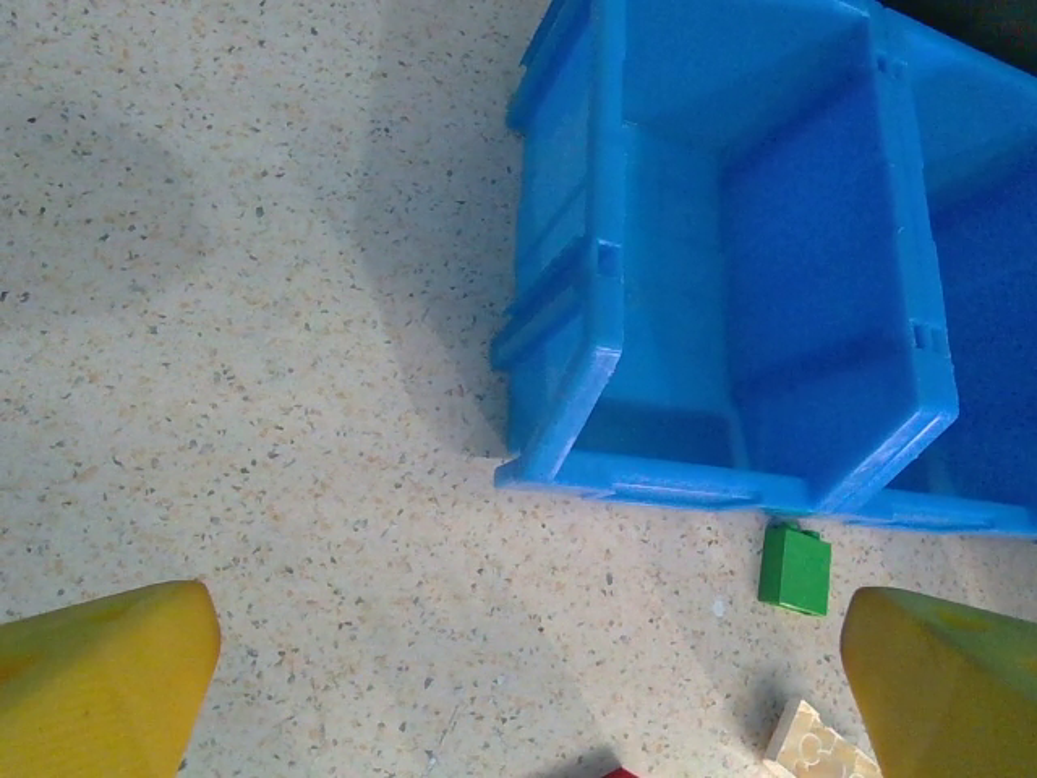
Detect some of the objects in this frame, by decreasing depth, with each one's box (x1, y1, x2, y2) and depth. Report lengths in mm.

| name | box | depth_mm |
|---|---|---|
| blue plastic bin | [493, 0, 1037, 533] | 331 |
| green toy brick | [758, 525, 831, 616] | 320 |

